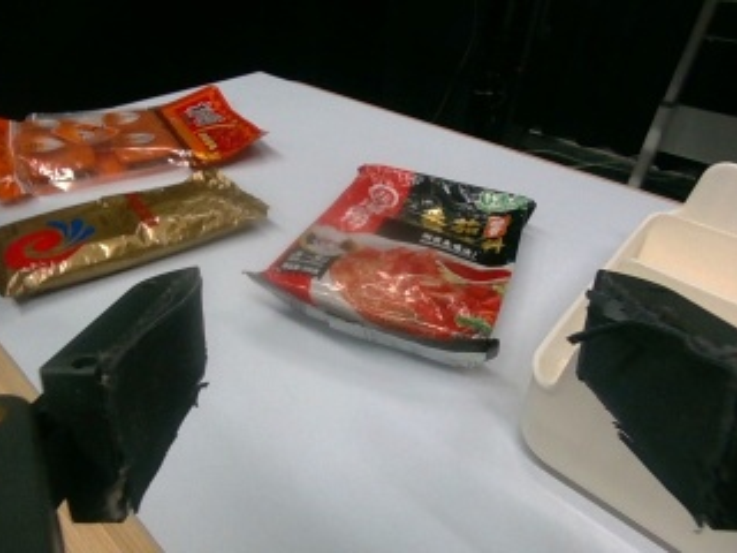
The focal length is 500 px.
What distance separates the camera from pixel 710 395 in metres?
0.069

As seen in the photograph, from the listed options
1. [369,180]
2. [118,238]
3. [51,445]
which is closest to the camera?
[51,445]

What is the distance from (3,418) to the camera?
58 mm

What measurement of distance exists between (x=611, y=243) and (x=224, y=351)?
32.0 centimetres

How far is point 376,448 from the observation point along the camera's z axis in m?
0.249

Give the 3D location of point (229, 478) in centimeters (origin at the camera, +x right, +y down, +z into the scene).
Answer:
(-6.5, 9.4, 23.0)

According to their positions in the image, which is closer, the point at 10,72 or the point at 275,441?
the point at 275,441

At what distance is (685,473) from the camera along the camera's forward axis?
0.074m

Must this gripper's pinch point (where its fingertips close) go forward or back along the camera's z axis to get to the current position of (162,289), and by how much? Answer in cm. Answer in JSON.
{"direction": "back", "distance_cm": 2.9}

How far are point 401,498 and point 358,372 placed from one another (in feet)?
0.258

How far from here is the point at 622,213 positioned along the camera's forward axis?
0.464 m

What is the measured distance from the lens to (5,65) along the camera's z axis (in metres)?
0.999

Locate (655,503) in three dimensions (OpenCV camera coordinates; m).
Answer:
(0.114, 0.091, 0.205)

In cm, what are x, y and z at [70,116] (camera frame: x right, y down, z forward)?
(-32.3, -17.3, 52.2)

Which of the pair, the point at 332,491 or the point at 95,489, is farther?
the point at 332,491

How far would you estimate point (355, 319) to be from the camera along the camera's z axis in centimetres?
28.3

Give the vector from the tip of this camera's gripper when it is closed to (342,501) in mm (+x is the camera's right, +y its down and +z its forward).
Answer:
(-15, 95, 113)

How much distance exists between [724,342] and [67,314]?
338 mm

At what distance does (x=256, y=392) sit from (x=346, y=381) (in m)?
0.050

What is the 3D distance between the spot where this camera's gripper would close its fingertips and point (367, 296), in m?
0.178

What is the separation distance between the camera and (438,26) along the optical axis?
154.1 centimetres

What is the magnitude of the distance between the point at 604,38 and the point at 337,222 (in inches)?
81.34

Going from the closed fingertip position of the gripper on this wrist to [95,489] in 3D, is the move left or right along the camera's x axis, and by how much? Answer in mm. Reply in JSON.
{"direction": "left", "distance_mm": 39}

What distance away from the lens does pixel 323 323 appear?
319 mm

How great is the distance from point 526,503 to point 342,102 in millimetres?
553

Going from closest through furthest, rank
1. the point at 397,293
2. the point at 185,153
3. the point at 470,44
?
1. the point at 397,293
2. the point at 185,153
3. the point at 470,44

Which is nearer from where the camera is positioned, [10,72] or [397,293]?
[397,293]
